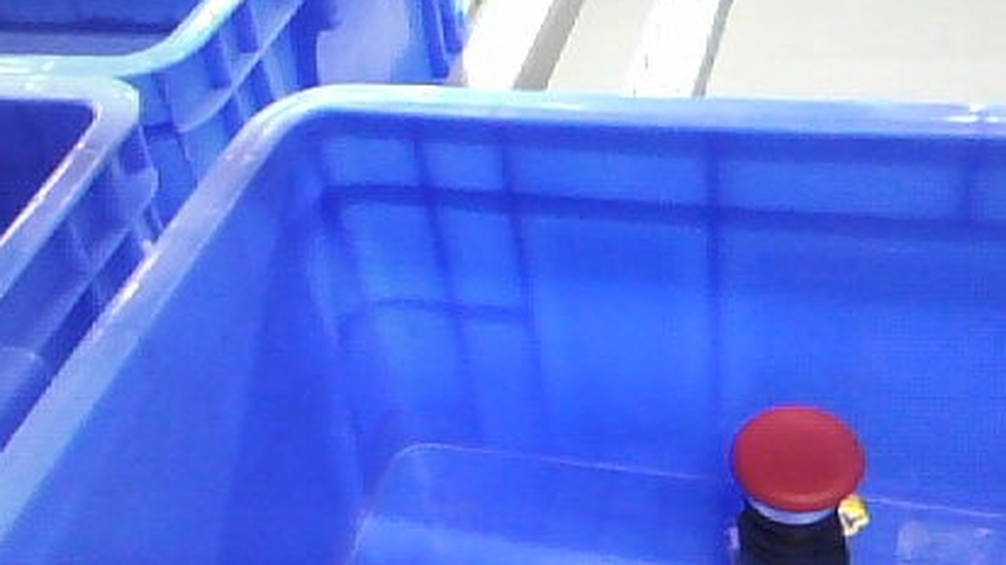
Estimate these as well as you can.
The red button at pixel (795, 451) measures 0.037 m across.
